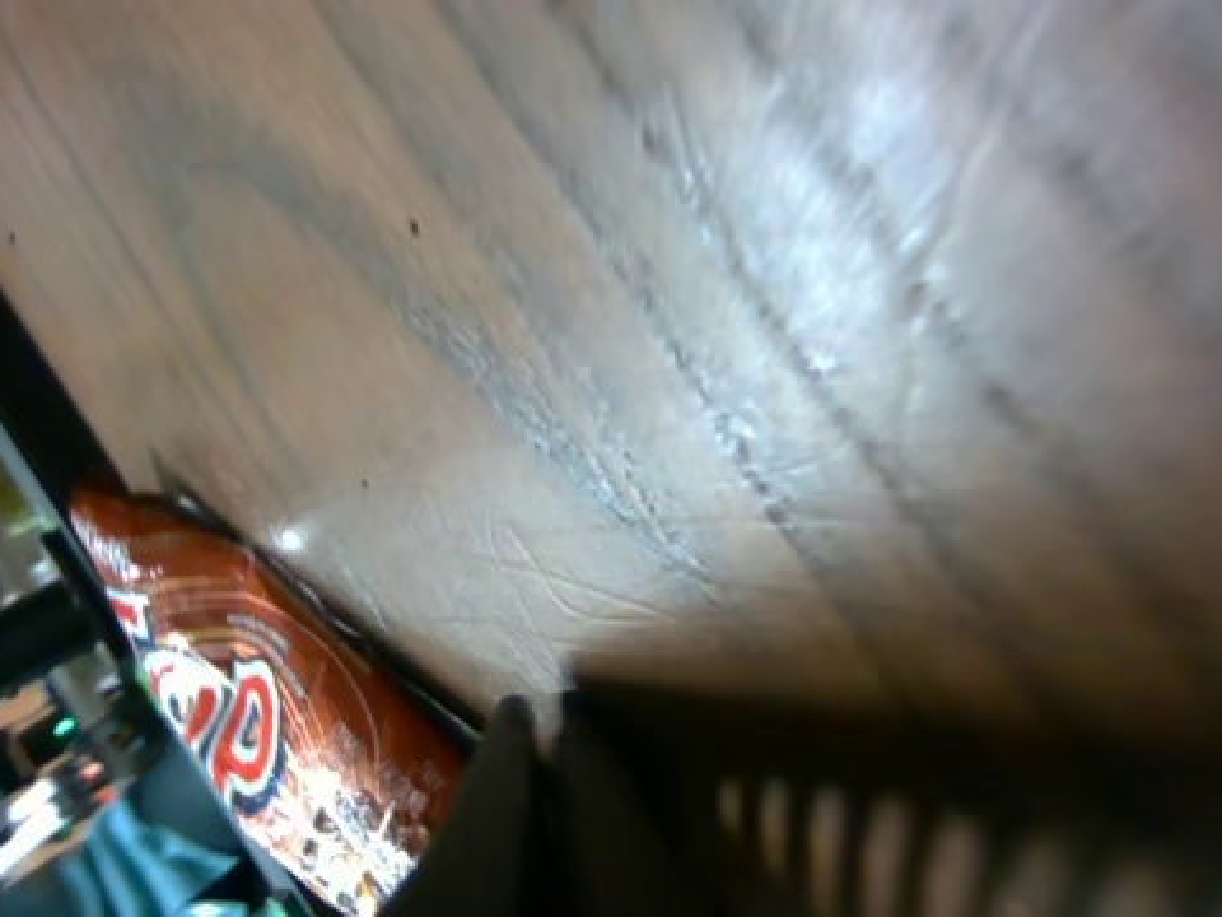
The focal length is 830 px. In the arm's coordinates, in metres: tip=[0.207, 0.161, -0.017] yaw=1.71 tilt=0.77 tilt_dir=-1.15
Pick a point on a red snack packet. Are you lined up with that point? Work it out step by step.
Red snack packet: pixel (334, 765)
Where the gripper would land if lowered straight down: (567, 736)
Gap right in the picture: about -0.036 m
Gap up in the picture: about -0.030 m
Picture right, in the arm's axes = (cos(yaw), sin(yaw)) = (cos(1.71), sin(1.71)) = (-0.139, 0.990)
Picture up, in the arm's axes = (-sin(yaw), cos(yaw)) = (-0.990, -0.139)
Move = gap right * picture right + gap up * picture up = -0.036 * (-0.139, 0.990) + (-0.030) * (-0.990, -0.139) = (0.035, -0.031) m
New position = tip + move = (0.207, 0.161) + (0.035, -0.031) = (0.242, 0.130) m
Length of the move = sqrt(0.035^2 + (-0.031)^2) = 0.047 m
Lined up (within 0.02 m)? 0.047 >= 0.02, so no
